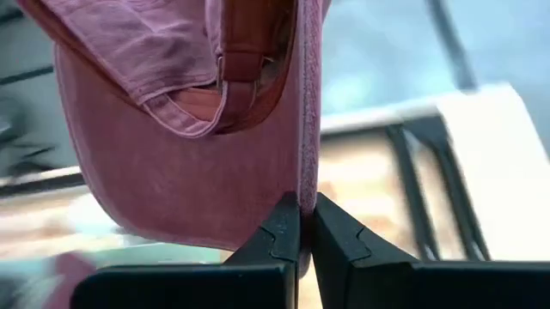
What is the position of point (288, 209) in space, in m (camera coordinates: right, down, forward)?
(0.002, 0.017, 0.086)

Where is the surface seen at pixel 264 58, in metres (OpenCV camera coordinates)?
(-0.008, -0.048, 0.140)

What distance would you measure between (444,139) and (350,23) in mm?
1363

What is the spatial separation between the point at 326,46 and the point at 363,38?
19.5cm

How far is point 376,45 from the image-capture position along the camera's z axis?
1.46 m

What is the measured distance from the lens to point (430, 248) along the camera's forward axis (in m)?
0.36

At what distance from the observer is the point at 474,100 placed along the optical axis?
41.4 centimetres

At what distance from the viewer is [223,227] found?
15.8 cm

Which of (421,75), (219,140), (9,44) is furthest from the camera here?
(9,44)

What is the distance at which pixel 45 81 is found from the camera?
1999 millimetres

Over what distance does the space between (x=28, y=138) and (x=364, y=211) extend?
2.29m

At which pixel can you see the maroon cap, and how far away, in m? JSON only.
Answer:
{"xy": [307, 172], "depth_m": 0.093}

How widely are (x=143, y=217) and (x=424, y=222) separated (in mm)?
344

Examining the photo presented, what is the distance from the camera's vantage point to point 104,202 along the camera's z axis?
0.558 ft

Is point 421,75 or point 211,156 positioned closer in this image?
point 211,156

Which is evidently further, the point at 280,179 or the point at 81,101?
the point at 81,101

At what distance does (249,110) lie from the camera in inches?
5.85

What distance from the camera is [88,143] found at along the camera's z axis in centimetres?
16.9
